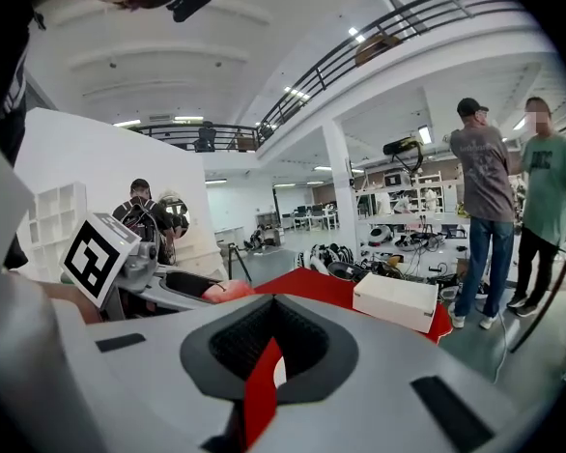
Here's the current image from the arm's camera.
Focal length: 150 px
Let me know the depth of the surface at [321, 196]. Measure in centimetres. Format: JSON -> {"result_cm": 655.4}
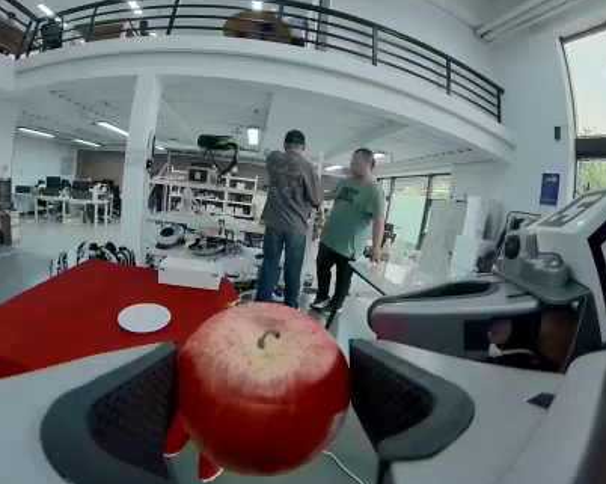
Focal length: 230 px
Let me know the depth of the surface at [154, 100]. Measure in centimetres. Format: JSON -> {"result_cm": 197.7}
